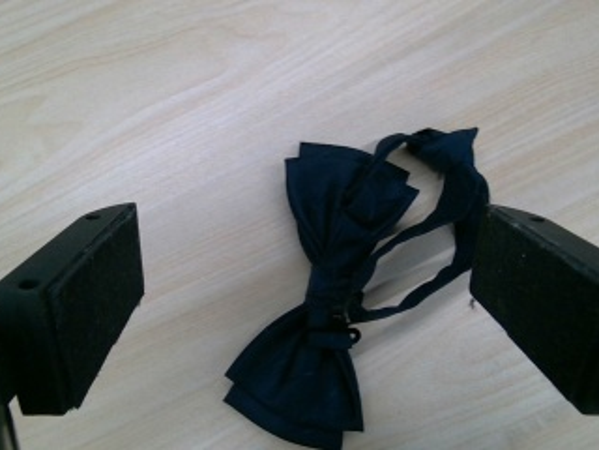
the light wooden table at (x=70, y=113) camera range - 186 mm.
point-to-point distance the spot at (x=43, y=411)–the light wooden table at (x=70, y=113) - 159 mm.
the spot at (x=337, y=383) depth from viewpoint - 154 mm.
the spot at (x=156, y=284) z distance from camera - 172 mm.
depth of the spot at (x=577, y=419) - 163 mm.
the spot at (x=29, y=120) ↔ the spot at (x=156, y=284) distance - 101 mm.
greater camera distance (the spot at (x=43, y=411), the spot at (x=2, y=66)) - The spot at (x=2, y=66).
